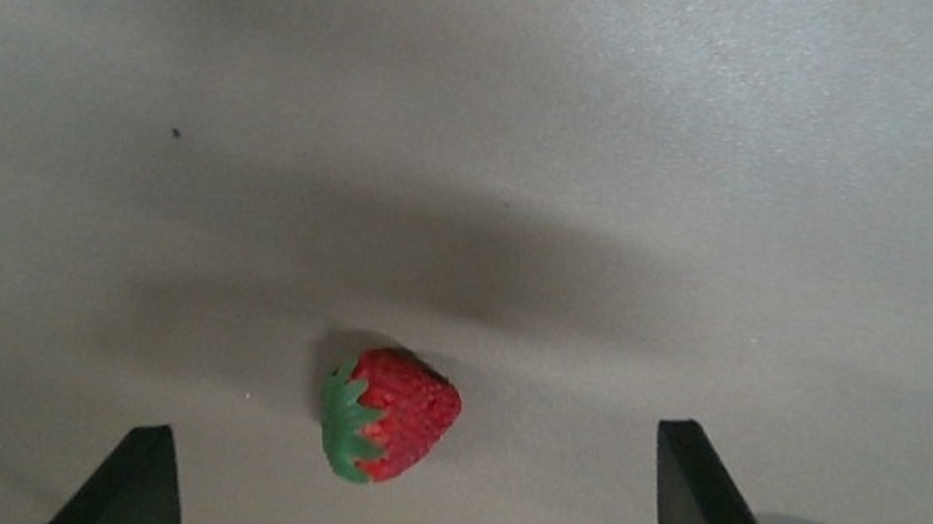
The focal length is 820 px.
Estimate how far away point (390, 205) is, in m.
0.212
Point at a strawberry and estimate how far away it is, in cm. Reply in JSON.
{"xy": [390, 407], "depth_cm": 19.5}
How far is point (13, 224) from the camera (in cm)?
21.6
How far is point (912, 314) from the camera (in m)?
0.213
